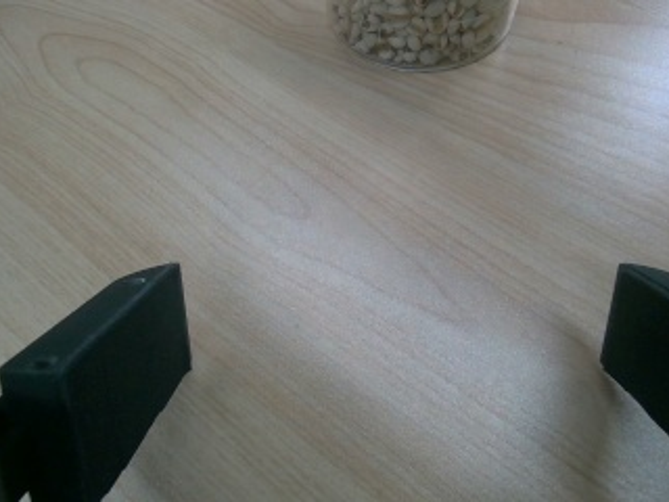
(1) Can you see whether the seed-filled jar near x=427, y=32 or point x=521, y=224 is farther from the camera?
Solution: seed-filled jar near x=427, y=32
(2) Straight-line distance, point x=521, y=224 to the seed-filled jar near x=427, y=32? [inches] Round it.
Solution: 3
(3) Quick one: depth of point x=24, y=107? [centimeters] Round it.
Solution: 20
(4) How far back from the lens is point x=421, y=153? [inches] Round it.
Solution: 7
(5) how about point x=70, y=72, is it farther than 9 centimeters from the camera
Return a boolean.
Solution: true
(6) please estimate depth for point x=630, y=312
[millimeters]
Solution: 86
